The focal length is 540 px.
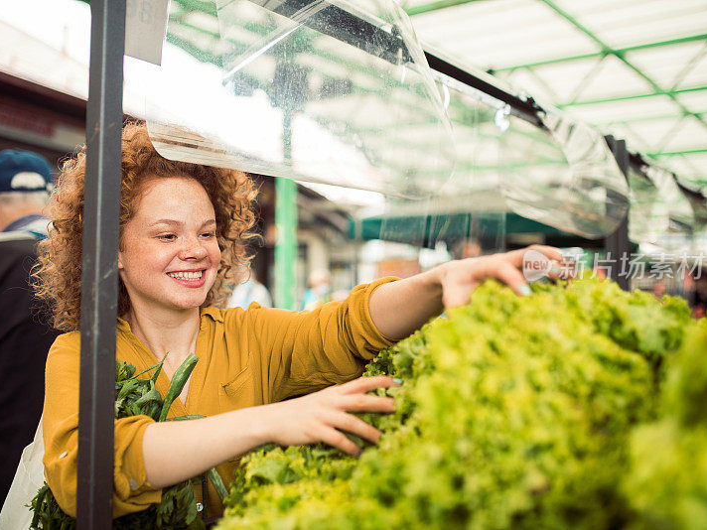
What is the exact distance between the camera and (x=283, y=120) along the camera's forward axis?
152 cm

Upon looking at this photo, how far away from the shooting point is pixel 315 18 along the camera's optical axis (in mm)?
1609

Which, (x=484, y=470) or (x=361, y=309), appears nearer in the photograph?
(x=484, y=470)

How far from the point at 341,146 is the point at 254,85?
0.32 m

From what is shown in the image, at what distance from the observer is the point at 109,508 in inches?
43.8

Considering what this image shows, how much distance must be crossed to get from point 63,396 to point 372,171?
3.53 feet

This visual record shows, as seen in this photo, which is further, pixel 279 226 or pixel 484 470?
pixel 279 226

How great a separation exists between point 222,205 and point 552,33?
282 inches

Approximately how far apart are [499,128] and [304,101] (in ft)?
5.41

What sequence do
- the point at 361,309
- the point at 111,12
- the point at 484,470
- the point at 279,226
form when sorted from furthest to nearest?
the point at 279,226
the point at 361,309
the point at 111,12
the point at 484,470

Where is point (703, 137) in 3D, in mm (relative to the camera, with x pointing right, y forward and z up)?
(7842, 12204, 2860)

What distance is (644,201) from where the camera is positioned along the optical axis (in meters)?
4.46

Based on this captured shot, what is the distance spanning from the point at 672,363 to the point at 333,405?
2.15 ft

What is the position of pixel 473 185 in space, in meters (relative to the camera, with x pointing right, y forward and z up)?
(0.73, 3.31, 0.49)

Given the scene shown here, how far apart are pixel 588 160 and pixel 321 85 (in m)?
2.31

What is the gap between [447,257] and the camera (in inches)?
134

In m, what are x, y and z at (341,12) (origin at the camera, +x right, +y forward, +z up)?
(-0.04, 1.64, 0.77)

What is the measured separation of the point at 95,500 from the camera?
1.09m

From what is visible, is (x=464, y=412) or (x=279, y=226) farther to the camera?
(x=279, y=226)

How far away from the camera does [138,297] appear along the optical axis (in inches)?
69.7

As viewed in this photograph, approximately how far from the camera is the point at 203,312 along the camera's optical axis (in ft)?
6.32

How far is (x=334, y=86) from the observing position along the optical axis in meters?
1.63

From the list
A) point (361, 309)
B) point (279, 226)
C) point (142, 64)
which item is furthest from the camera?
point (279, 226)
